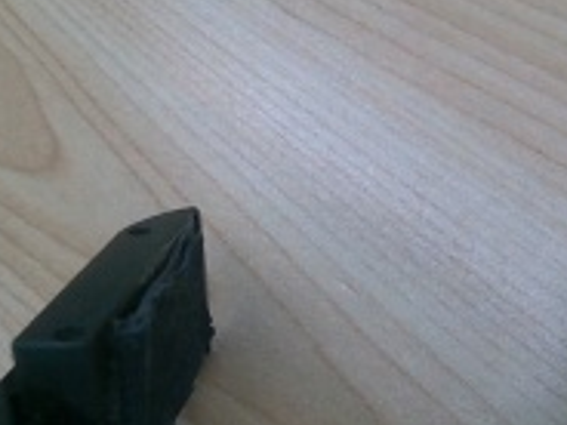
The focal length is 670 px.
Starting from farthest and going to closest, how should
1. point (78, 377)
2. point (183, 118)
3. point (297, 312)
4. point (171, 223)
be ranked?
point (183, 118) → point (297, 312) → point (171, 223) → point (78, 377)

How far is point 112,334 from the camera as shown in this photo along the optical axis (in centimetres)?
6.7

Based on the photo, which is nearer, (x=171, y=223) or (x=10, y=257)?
(x=171, y=223)

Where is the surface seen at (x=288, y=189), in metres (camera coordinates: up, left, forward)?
(0.004, -0.001, 0.121)

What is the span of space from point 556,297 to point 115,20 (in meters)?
0.105

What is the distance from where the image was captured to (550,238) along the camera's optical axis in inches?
4.33

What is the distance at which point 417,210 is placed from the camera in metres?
0.115

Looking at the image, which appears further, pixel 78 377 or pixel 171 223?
pixel 171 223

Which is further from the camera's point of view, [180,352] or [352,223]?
[352,223]

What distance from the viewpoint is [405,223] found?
0.376ft

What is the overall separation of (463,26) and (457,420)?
81 millimetres

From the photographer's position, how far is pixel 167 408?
0.247 feet

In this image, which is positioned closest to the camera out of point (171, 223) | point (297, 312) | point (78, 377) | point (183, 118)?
point (78, 377)

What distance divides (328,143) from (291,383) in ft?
0.148

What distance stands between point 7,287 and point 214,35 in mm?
63

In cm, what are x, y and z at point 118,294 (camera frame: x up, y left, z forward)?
(-0.8, 1.6, 7.1)

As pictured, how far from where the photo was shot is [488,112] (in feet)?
0.407

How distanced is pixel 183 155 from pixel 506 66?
66 mm

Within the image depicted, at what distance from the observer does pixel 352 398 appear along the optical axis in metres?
0.101

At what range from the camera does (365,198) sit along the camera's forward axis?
0.118m

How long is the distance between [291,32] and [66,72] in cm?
4.6

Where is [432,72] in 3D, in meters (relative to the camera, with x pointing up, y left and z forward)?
(0.028, -0.030, 0.130)

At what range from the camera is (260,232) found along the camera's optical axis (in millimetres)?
117
